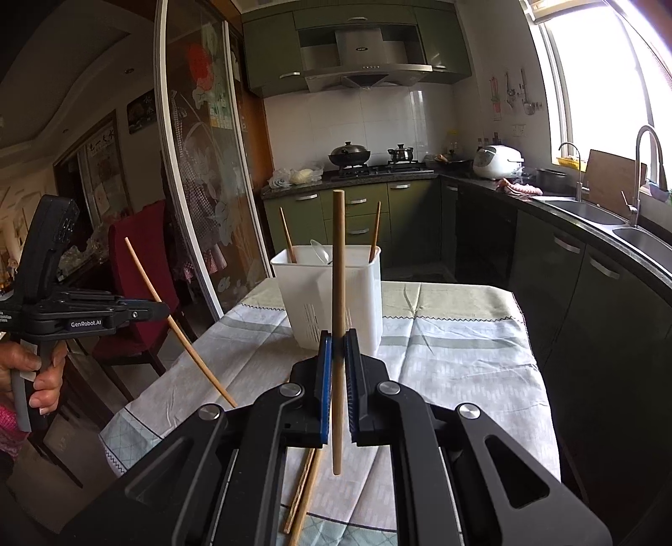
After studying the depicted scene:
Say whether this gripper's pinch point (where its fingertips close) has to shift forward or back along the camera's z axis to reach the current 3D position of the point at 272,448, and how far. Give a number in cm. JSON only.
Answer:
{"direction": "back", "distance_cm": 7.2}

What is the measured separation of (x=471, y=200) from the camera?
4.074ft

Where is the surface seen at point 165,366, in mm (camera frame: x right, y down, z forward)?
(-1116, 589, 1381)

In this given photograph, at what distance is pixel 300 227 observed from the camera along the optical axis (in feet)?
5.981

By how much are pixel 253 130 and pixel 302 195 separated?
2.329 feet

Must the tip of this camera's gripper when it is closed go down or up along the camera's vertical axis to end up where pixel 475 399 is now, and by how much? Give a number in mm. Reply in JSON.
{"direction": "down", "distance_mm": 119}

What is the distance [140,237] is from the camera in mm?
880

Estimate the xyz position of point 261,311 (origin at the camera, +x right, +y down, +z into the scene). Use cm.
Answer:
(-15.3, 7.3, 53.6)

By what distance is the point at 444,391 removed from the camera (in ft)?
0.955

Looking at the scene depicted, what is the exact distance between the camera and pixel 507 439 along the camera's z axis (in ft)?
0.166

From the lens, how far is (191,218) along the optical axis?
2.873 ft

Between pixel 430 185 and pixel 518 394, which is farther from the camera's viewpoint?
pixel 430 185

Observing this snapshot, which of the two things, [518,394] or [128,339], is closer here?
[518,394]

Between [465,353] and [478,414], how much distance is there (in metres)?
0.324

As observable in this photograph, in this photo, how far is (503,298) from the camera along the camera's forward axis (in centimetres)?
43.4

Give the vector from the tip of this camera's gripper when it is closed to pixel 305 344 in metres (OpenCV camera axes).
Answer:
(-0.047, 0.072, 0.279)

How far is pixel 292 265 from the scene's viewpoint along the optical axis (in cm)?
33.1

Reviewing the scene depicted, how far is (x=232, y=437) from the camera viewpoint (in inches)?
2.58

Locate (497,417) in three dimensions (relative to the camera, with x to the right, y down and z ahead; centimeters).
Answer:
(19.9, 17.1, 23.4)

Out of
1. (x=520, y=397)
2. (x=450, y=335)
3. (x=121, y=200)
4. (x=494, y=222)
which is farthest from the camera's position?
(x=121, y=200)

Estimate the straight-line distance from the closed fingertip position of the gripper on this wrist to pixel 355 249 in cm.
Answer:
23.8

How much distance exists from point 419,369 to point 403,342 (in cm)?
6.6

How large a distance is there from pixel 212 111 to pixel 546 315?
1.762 metres

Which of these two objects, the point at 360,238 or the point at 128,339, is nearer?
the point at 128,339

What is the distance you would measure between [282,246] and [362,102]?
55.92 inches

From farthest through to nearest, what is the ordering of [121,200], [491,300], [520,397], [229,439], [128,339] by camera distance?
1. [121,200]
2. [128,339]
3. [491,300]
4. [520,397]
5. [229,439]

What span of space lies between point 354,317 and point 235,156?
1419mm
